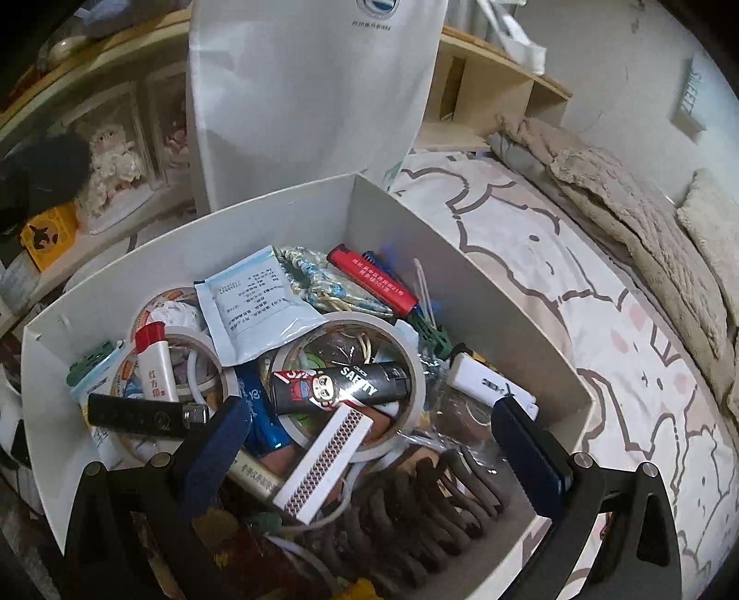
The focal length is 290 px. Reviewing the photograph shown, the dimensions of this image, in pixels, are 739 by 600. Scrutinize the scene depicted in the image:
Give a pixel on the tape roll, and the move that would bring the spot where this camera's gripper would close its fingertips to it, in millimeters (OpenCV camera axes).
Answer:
(415,369), offset (26, -5, 42)

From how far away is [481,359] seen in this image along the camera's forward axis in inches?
6.98

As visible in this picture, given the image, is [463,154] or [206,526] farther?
[463,154]

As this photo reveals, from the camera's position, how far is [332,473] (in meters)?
0.118

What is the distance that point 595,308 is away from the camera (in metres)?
0.353

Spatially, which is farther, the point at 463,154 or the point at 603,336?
the point at 463,154

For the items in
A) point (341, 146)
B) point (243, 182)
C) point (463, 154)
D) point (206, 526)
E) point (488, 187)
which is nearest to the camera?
point (206, 526)

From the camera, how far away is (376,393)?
157 millimetres

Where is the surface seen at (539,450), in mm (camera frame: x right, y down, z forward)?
(51, 41, 69)

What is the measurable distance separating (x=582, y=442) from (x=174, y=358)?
0.383 m

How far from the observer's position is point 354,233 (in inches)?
10.32

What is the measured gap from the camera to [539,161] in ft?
1.758

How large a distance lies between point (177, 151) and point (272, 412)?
455 mm

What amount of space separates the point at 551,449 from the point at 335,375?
115 millimetres

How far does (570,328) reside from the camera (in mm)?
325

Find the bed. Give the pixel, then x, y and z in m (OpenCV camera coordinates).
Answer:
[577,295], at (0.321, -0.034, 0.362)

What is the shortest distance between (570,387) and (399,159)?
34.6 centimetres

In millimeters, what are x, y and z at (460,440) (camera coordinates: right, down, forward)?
(49, 69, 143)

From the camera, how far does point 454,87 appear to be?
680 millimetres
